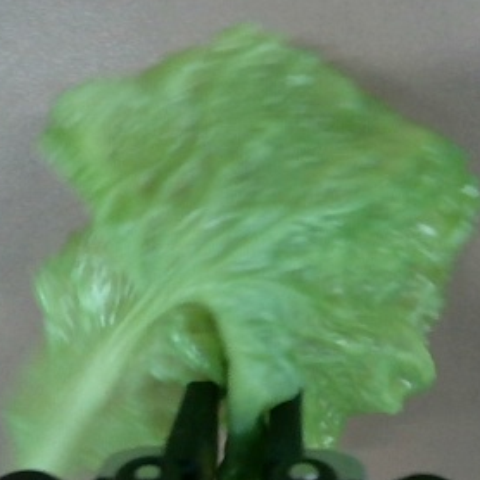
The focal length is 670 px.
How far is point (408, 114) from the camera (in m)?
0.198
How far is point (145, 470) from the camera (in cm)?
12.0
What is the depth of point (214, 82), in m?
0.172
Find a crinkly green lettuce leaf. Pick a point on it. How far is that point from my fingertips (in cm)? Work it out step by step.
Where the fingertips would meet: at (241, 448), depth ≈ 16.4 cm
Crinkly green lettuce leaf: at (268, 247), depth ≈ 14.9 cm
Ahead = object depth - fingertip depth = 14.9 - 16.4 = -1.5 cm
Right of the fingertips ≈ 0.7 cm
Down from the fingertips ≈ -5.1 cm
Distance = √(ahead² + right² + down²) = √((-1.5)² + 0.7² + (-5.1)²) = 5.4 cm
